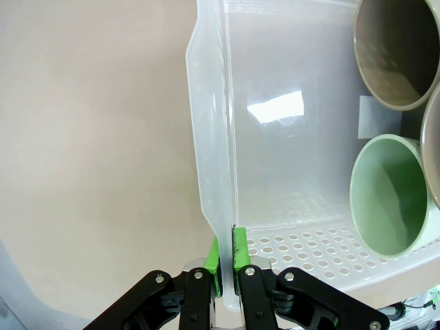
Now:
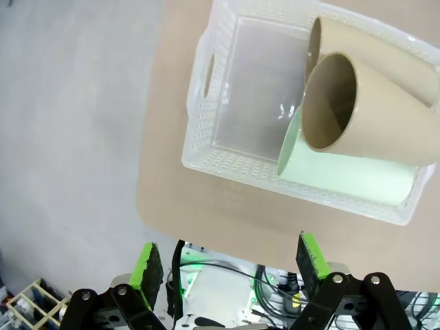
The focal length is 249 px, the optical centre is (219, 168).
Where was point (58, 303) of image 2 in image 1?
out of view
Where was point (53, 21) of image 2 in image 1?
out of view
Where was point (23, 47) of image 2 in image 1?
out of view
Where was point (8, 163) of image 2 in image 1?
out of view
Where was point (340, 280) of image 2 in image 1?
on the gripper
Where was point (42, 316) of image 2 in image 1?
out of view
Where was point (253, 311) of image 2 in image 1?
out of view
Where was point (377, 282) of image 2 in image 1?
on the gripper
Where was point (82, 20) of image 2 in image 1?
out of view
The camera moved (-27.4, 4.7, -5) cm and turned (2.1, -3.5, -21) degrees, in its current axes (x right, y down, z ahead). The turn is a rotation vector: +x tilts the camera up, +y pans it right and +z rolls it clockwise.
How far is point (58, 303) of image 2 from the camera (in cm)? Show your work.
In image 1: out of view, so can't triangulate
Estimated depth ≈ 206.2 cm
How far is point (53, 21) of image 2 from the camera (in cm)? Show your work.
In image 1: out of view, so can't triangulate
Estimated depth ≈ 130.8 cm
